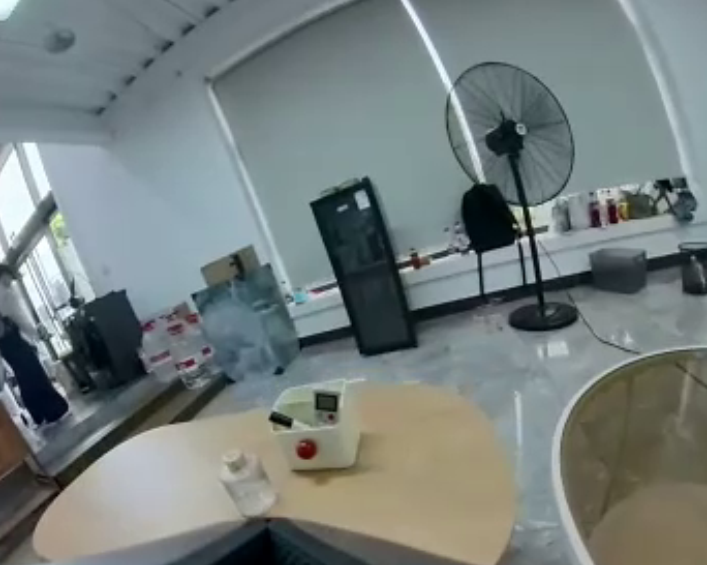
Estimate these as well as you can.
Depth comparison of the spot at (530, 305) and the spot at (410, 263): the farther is the spot at (410, 263).
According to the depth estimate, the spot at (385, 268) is 1.99 m from the camera.
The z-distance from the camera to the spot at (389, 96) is 2.49 m.
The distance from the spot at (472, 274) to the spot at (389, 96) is 1.51 m.
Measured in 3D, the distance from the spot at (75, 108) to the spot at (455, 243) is 3.65 m.
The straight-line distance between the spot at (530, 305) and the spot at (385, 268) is 1.04 m.
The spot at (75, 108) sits 2.20 m from the camera.
